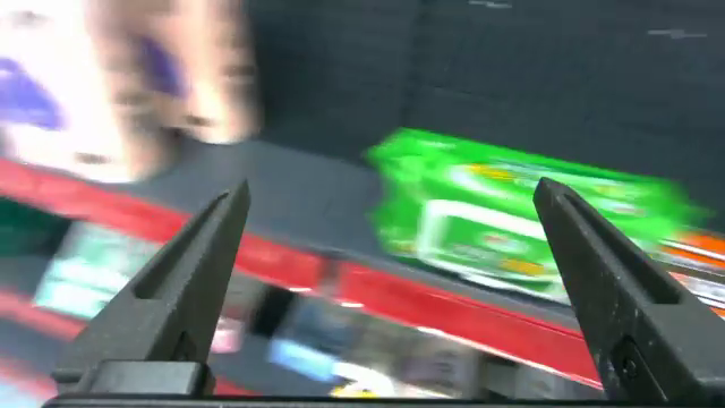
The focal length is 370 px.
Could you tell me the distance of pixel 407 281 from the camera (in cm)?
33.7

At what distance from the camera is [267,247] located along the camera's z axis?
36.0 cm

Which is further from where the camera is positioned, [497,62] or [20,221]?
[20,221]

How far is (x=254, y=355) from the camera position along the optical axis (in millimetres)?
693

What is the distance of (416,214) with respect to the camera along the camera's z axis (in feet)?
0.988

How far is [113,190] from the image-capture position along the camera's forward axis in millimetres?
379

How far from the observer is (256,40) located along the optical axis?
56.0 cm

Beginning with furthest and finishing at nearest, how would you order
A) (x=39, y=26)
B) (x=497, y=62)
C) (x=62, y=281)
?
(x=62, y=281) > (x=497, y=62) > (x=39, y=26)

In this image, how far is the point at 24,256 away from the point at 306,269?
2.665 feet

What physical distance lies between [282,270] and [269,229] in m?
0.042

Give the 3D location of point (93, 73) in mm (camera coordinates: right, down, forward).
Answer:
(-238, -115, 327)

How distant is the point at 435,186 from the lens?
0.282 metres

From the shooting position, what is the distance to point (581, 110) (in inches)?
19.36

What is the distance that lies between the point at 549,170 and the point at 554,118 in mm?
262

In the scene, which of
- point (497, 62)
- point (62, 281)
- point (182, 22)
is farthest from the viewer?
point (62, 281)

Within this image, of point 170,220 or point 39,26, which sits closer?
point 39,26

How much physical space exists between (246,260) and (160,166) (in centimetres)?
16.1

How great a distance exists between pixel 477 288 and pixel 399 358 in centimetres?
44.2

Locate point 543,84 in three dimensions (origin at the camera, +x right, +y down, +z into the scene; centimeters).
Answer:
(23.8, -15.6, 48.6)

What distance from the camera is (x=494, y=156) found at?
11.89 inches

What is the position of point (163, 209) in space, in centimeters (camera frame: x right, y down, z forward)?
(-19.9, 0.6, 37.3)

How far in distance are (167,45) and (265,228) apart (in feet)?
0.704

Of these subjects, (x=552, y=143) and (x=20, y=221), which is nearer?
(x=552, y=143)
